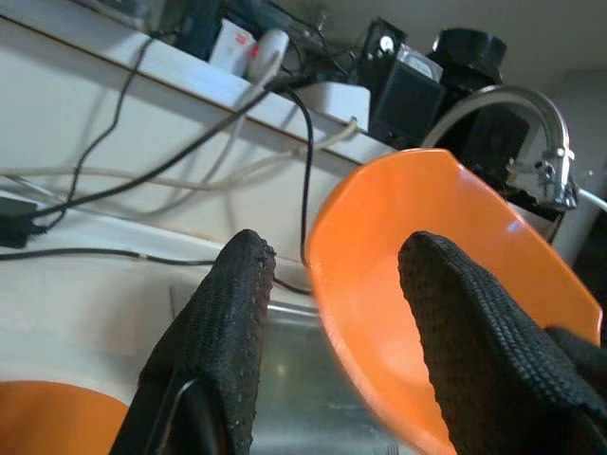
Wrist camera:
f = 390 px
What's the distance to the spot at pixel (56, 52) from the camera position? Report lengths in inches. Looks like 15.2 inches.
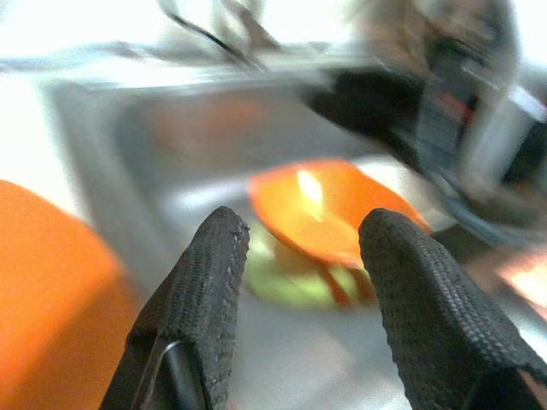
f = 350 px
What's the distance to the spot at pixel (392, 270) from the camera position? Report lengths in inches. Looks like 3.2 inches.
